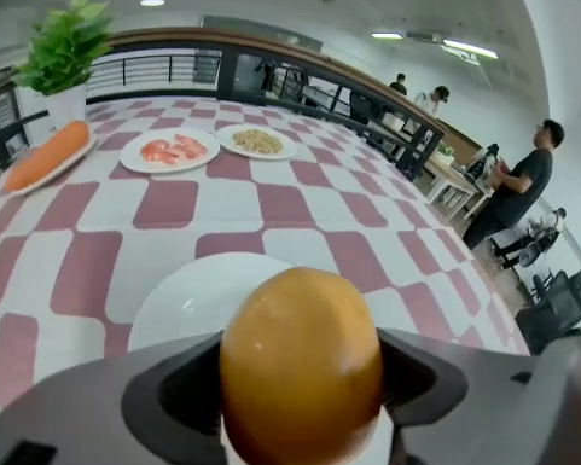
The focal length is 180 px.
Operator: Point to a white plate, then give the depth in millimeters. Format: JSON
Robot: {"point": [181, 300], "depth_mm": 125}
Operator: How much distance separates the camera from the spot at pixel 329,339, in millimeters? Format: JSON
Robot: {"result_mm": 73}
